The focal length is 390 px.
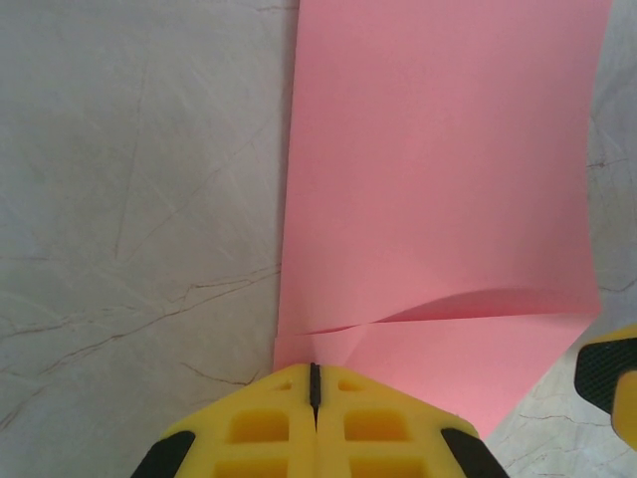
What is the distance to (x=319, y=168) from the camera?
8.8 cm

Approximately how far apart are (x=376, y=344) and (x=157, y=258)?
0.058m

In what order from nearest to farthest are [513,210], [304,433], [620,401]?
[304,433] < [620,401] < [513,210]

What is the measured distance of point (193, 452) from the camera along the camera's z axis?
57mm

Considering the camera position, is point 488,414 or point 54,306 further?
point 488,414

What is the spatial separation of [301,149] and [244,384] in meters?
0.055

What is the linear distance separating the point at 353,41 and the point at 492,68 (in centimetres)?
4.2

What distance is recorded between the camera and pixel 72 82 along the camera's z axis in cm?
6.6

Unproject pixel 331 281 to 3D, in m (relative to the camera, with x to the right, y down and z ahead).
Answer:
(0.005, 0.010, 0.093)

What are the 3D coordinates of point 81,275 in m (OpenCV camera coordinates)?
(-0.043, 0.006, 0.072)

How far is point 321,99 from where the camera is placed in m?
0.085

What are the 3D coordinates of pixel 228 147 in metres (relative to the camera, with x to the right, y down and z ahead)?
(-0.017, -0.019, 0.078)

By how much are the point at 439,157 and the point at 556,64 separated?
49mm

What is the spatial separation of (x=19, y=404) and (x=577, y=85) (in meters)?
0.161

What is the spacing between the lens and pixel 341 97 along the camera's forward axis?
0.284ft

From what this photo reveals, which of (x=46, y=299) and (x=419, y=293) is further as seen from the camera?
(x=419, y=293)

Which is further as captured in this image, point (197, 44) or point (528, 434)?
point (528, 434)

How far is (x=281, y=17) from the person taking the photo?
0.078 metres

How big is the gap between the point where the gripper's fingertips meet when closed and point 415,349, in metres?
0.032

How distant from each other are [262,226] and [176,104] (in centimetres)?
2.9

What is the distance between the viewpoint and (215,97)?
76 mm

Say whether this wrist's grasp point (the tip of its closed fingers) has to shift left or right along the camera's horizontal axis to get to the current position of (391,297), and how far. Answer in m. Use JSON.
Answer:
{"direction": "right", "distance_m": 0.020}

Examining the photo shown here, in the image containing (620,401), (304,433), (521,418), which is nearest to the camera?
(304,433)

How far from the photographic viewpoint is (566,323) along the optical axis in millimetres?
136

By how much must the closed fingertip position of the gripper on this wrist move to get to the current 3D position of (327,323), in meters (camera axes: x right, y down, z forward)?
(0.003, -0.015, 0.002)

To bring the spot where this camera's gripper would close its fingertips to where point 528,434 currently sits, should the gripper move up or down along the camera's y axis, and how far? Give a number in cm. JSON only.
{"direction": "down", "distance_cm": 3.5}

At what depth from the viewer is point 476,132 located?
0.104 metres
